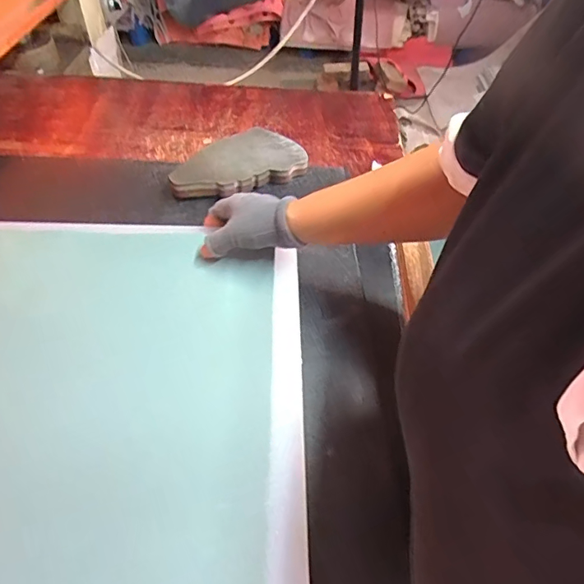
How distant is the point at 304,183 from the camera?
68.5 cm

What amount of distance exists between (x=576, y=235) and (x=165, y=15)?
2491 mm

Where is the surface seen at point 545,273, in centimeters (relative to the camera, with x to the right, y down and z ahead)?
(10.5, -0.8, 20.1)

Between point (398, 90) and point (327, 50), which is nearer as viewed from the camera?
point (398, 90)

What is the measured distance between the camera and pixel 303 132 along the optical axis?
2.532 feet

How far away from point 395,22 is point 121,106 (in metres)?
2.167

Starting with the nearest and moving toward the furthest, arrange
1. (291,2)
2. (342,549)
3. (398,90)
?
1. (342,549)
2. (398,90)
3. (291,2)

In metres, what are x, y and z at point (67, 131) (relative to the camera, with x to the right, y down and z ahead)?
(-0.343, -0.245, 0.738)

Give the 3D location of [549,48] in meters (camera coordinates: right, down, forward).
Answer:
(0.127, -0.120, 0.239)

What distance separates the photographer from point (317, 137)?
76.4 centimetres

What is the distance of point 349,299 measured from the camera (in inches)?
21.39

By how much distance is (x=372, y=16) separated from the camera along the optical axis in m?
2.074

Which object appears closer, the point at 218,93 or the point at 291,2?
the point at 218,93

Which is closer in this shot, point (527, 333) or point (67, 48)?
point (527, 333)

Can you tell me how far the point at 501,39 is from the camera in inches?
95.95

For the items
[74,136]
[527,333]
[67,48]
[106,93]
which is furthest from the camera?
[67,48]

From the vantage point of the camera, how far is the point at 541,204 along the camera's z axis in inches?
8.45

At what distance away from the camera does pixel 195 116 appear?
801mm

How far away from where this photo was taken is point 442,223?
1.472 ft

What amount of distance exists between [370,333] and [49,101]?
2.185 feet

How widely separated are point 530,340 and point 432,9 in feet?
9.143

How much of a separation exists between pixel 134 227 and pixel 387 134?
449 mm

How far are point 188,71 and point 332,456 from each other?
2.467m
